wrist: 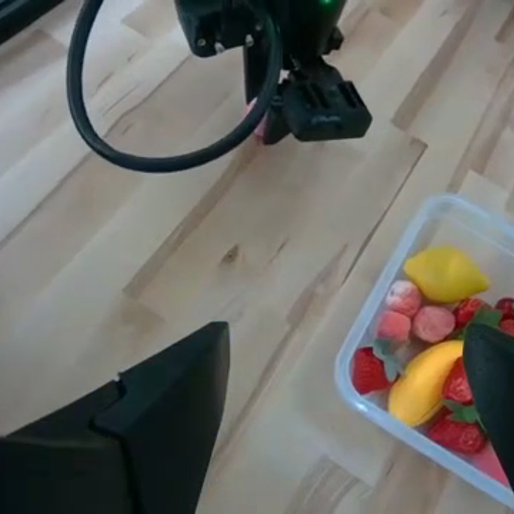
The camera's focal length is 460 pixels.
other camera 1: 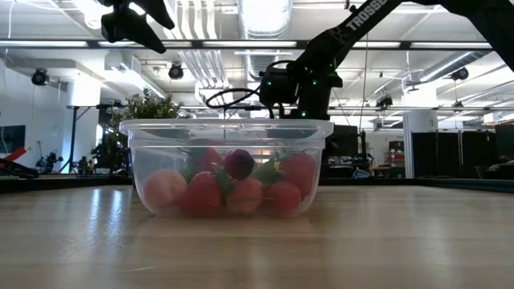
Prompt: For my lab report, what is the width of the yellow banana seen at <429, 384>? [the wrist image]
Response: 3 cm

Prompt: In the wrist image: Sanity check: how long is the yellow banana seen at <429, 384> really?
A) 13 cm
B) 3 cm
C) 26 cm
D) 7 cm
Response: D)

